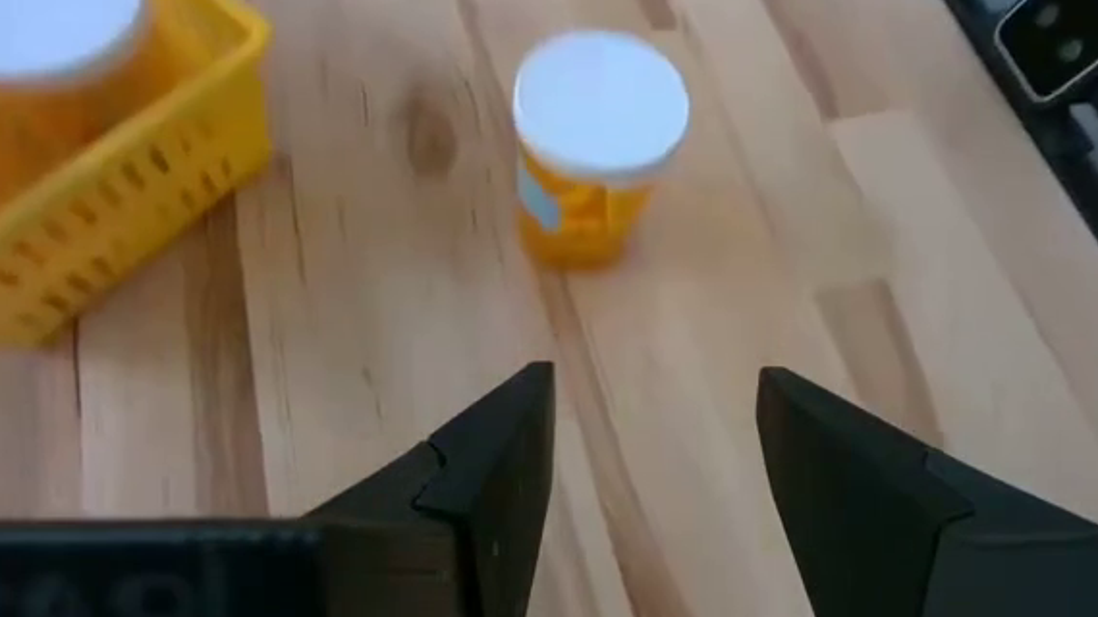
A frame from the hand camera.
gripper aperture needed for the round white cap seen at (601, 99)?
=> 45 mm.
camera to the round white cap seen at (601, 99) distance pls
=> 159 mm.
